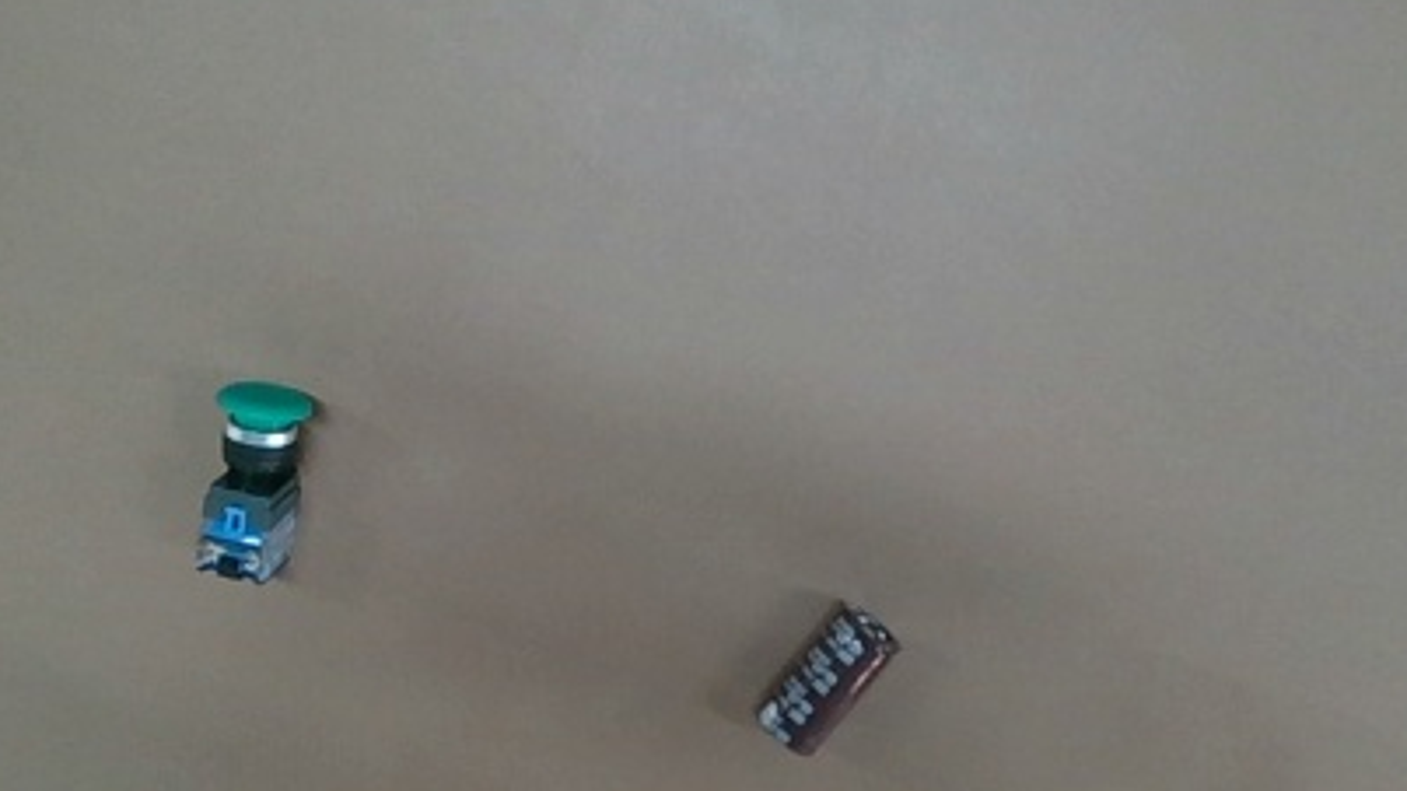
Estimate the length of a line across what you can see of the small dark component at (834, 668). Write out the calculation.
Real size ≈ 6.3 cm
Edges: (778, 736), (874, 621)
Size in pixels = sqrt((874 - 778)^2 + (736 - 621)^2) = 150 px
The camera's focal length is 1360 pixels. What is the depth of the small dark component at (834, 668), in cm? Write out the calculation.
Depth = focal length * real size / size in pixels = 1360 * 6.3 / 150 = 57.1 cm
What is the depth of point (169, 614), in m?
0.604
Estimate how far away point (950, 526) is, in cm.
57.7
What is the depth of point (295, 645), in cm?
60.3
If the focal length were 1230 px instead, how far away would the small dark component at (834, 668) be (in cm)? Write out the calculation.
Depth = focal length * real size / size in pixels = 1230 * 6.3 / 150 = 51.7 cm
